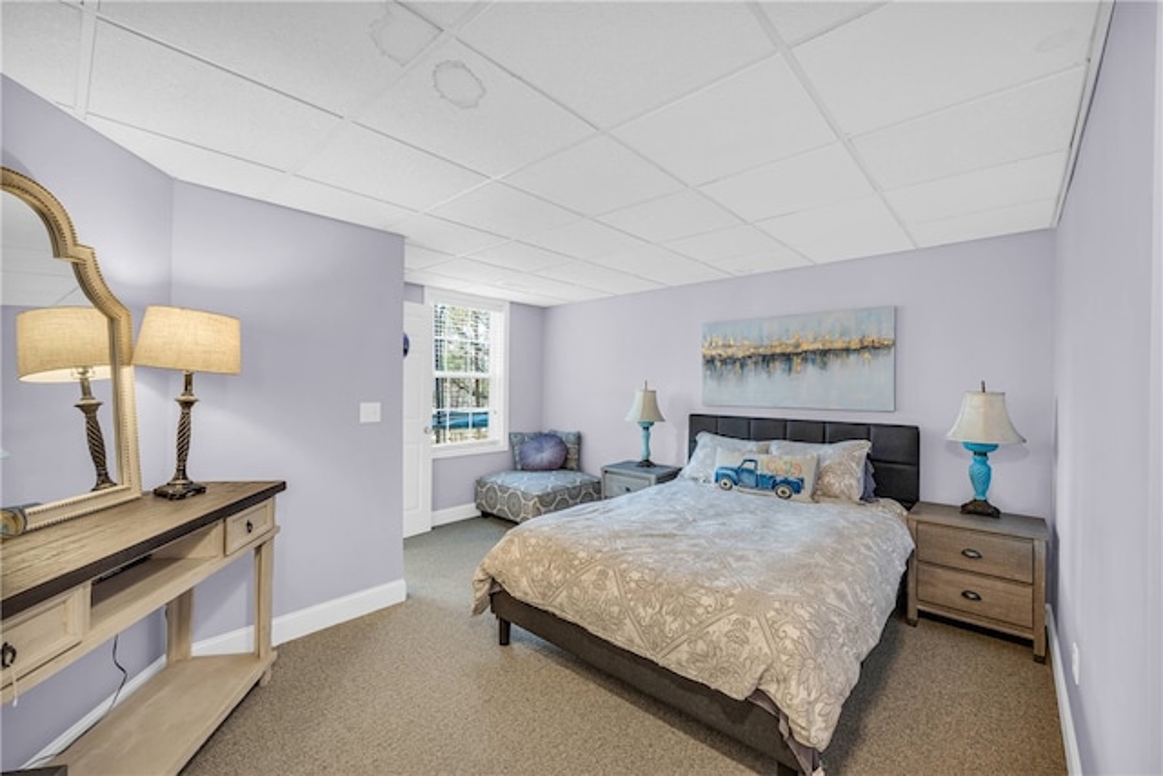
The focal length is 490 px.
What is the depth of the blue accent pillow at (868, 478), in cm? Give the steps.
Endpoints: (869, 459), (864, 502)
Real size ~ 28.7 cm
Size in pixels = sqrt((869 - 864)**2 + (502 - 459)**2) = 43 px
Depth = focal length * real size / size in pixels = 490 * 28.7 / 43 = 327.0 cm
